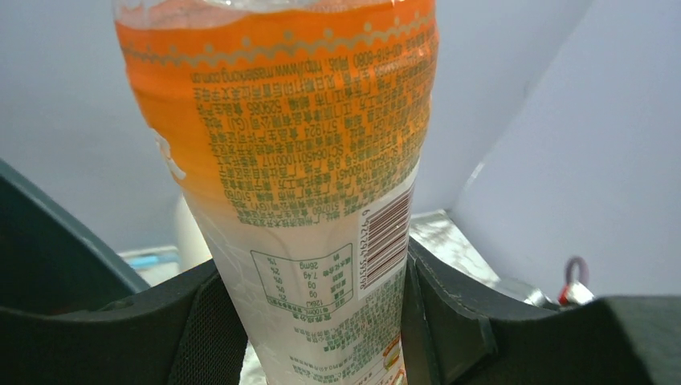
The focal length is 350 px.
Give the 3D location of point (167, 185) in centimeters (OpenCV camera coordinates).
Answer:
(-29.7, -1.9, 58.4)

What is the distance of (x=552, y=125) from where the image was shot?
31.75 inches

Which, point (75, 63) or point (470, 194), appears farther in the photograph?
point (470, 194)

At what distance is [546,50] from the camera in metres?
0.77

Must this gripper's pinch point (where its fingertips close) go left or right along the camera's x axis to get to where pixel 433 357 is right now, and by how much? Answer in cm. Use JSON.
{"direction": "right", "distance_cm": 3.1}

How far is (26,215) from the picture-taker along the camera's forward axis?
29.6 centimetres

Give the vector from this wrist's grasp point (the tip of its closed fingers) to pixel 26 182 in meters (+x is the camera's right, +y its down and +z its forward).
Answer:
(-0.261, -0.031, 0.142)

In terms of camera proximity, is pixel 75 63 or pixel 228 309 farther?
pixel 75 63

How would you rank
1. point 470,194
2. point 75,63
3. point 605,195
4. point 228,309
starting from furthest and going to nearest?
point 470,194
point 605,195
point 75,63
point 228,309

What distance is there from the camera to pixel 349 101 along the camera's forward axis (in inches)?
2.24

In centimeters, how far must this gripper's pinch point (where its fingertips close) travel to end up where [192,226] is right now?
39.0

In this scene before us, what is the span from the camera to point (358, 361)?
0.337ft

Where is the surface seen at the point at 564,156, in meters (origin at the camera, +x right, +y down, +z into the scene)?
(0.507, -0.092, 0.791)

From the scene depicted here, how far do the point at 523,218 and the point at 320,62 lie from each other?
95.9 centimetres

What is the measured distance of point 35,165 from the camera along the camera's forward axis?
1.551ft

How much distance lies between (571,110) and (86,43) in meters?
0.89

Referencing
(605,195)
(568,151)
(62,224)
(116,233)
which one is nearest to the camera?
(62,224)

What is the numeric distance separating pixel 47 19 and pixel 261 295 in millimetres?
474

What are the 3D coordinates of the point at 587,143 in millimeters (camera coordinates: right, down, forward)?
(529, -115, 747)

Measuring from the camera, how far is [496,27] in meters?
0.67

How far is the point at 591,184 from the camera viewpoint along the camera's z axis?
0.75 meters

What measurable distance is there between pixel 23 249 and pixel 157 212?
282 mm

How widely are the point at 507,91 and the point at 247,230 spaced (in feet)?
2.88

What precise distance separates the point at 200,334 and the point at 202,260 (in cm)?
38.2

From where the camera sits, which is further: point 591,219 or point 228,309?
point 591,219

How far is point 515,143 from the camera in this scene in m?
0.89

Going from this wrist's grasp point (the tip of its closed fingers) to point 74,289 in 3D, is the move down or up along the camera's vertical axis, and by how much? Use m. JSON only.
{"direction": "down", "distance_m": 0.067}
